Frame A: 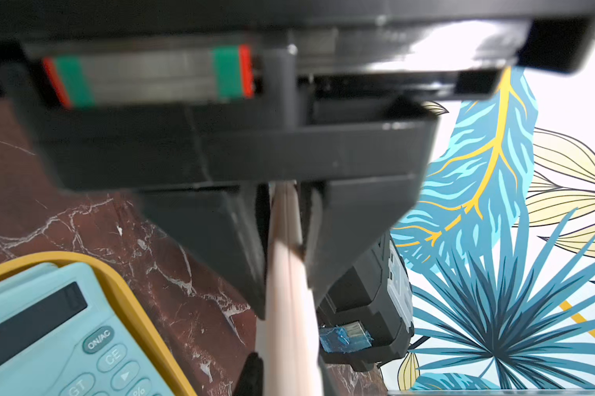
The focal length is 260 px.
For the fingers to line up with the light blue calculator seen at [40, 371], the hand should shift 13.7 centimeters left.
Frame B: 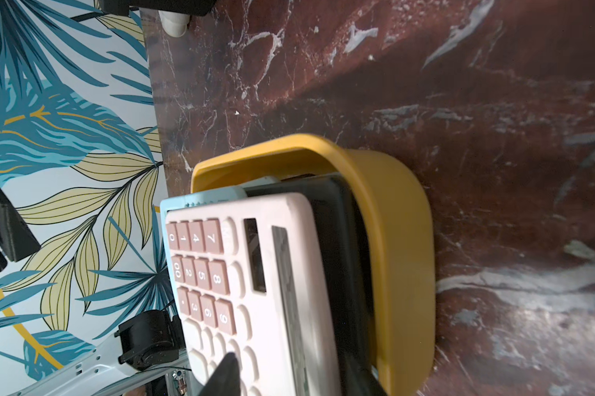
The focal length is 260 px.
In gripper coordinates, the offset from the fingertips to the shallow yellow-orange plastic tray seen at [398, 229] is 4.4 centimeters right, 3.6 centimeters up and 3.1 centimeters forward.
